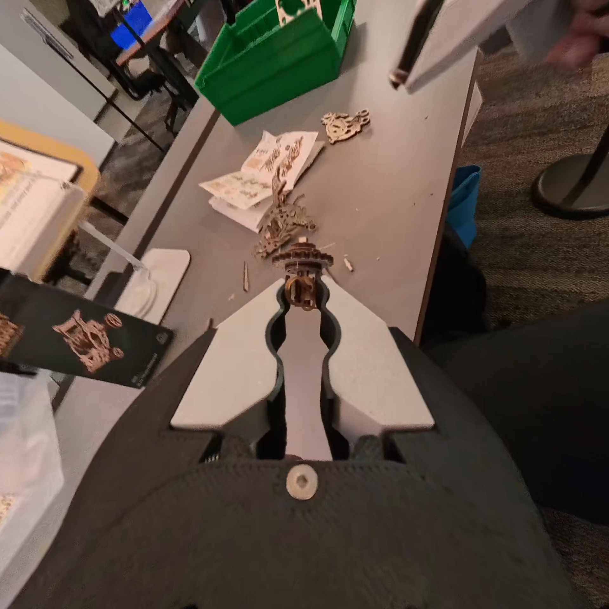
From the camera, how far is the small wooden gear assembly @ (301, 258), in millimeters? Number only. 132
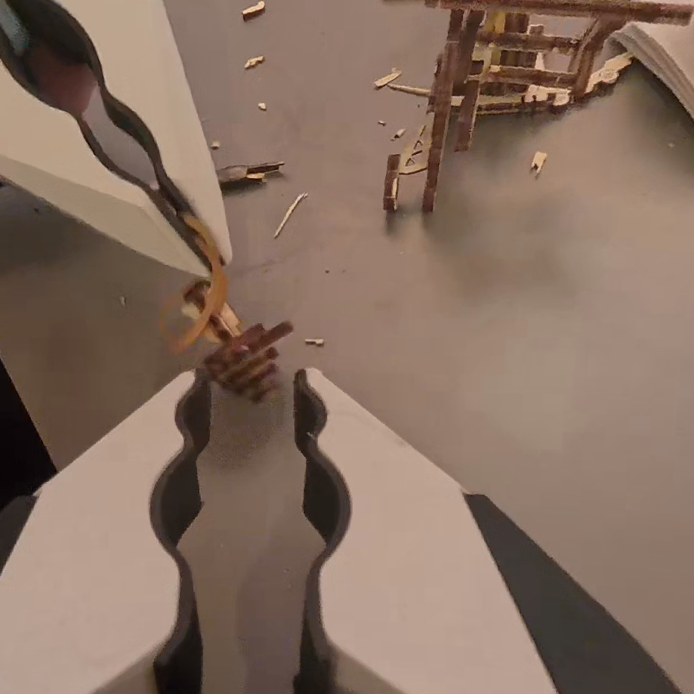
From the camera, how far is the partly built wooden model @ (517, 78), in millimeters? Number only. 202
